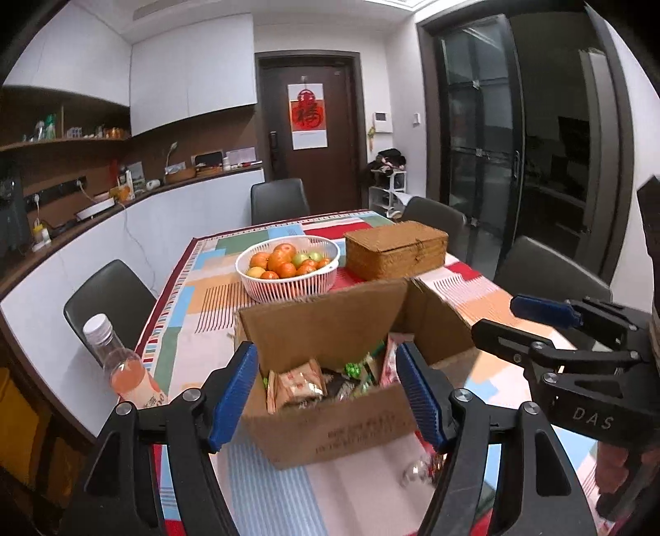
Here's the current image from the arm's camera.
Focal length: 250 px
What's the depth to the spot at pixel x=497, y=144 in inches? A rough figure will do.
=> 45 in
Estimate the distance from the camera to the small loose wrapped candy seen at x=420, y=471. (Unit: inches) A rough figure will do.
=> 9 in
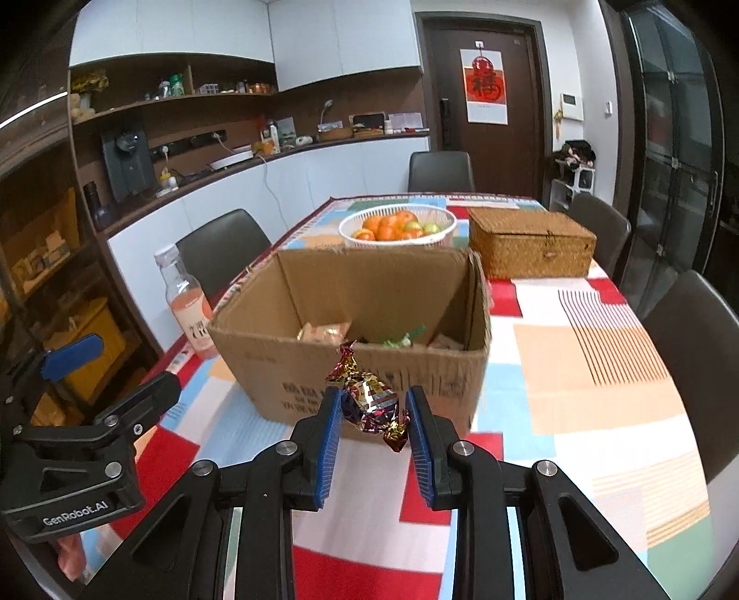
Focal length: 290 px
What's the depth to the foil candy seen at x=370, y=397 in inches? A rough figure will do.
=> 4 in
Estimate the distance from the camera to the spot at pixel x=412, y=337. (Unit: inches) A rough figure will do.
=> 14 in
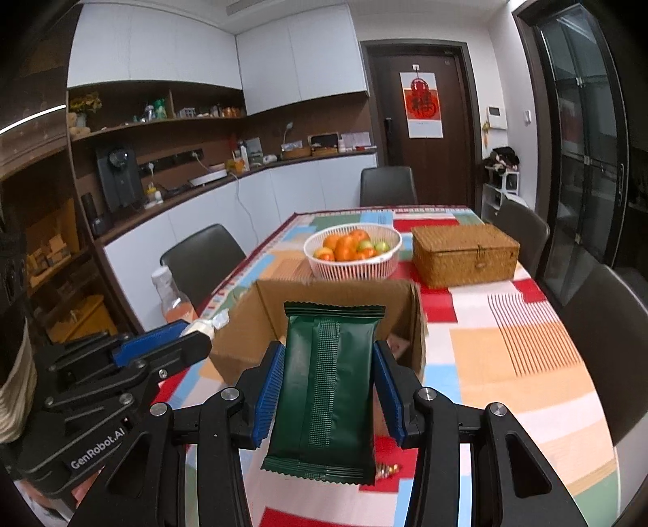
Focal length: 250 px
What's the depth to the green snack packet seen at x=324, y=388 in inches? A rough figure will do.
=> 4 in
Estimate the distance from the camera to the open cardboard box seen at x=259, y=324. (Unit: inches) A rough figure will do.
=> 15 in
